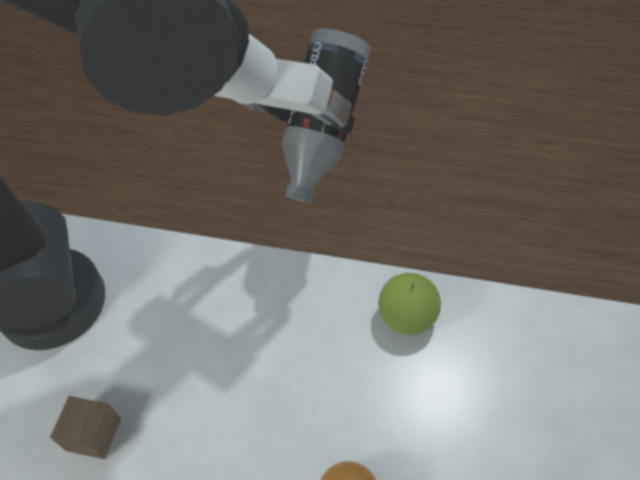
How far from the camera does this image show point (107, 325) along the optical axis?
79.3 cm

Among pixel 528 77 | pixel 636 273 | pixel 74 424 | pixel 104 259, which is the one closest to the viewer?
pixel 74 424

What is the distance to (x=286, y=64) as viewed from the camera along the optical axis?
0.56 meters

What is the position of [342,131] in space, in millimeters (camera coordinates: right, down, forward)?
(24, -117, 677)

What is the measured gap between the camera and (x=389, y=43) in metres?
2.10

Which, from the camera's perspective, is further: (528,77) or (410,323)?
(528,77)

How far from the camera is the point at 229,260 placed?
845 millimetres

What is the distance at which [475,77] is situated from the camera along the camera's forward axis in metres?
1.99

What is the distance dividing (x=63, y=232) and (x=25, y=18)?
1.83 m

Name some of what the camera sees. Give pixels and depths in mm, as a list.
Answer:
- bottle (311, 134): 671 mm

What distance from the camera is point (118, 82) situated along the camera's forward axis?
0.42m

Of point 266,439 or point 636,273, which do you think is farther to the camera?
point 636,273

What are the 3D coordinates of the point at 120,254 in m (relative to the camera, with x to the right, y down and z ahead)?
(-0.271, 0.020, 0.855)

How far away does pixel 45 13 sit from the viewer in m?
0.41

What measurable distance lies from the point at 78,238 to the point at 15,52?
156.4 centimetres

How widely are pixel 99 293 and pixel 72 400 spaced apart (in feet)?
0.49

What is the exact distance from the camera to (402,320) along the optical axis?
72.8 cm

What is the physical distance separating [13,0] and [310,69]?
0.24 m
